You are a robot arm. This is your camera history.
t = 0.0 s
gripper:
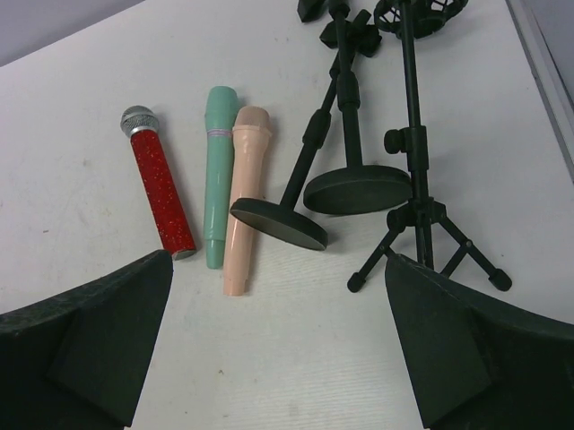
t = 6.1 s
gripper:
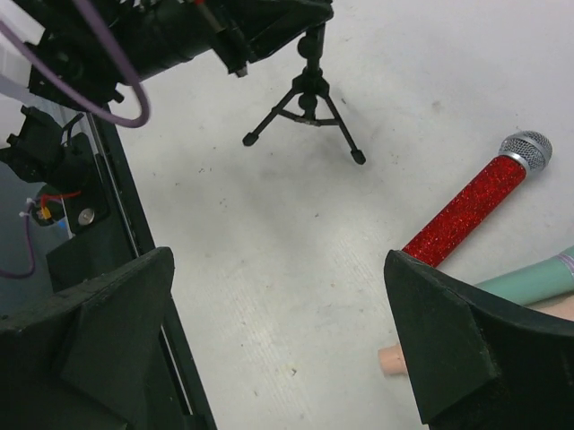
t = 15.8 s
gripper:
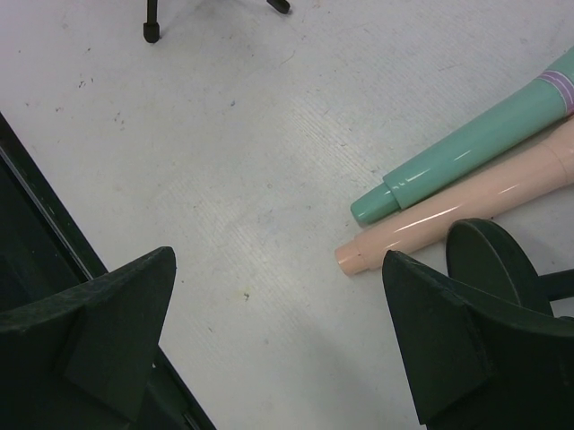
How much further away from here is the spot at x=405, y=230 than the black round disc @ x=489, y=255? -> 71 mm
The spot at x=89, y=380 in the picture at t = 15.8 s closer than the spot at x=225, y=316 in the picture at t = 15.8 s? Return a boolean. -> true
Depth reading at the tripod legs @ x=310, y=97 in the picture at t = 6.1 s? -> 427 mm
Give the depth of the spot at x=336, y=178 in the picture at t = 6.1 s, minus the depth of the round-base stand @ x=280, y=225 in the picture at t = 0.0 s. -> 137 mm
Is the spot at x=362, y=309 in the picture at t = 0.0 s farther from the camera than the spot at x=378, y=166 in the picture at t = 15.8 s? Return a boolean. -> true
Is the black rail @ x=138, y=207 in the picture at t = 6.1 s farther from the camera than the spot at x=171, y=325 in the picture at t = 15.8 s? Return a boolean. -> true
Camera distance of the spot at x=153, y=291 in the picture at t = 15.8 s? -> 125 mm
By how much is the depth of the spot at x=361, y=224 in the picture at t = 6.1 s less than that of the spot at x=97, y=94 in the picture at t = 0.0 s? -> 140 mm
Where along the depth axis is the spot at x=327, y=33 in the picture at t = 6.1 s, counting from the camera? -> 587 mm
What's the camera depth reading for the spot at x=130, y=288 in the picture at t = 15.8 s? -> 105 mm
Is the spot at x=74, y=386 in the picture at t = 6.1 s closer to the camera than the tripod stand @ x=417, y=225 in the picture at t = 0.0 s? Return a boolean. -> true
